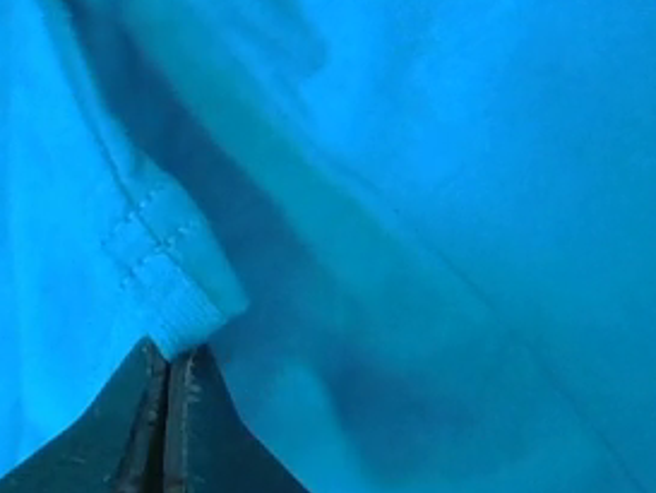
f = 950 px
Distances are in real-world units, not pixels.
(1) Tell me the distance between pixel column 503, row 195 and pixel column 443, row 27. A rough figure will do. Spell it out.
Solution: three centimetres
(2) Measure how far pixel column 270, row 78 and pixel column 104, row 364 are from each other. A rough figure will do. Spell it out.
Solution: six centimetres
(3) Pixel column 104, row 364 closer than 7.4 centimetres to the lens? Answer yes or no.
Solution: no
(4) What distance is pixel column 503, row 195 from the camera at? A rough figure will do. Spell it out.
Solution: sixteen centimetres
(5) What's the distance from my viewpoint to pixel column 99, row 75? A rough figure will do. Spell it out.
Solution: sixteen centimetres
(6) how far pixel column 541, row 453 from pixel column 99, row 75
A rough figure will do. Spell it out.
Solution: ten centimetres
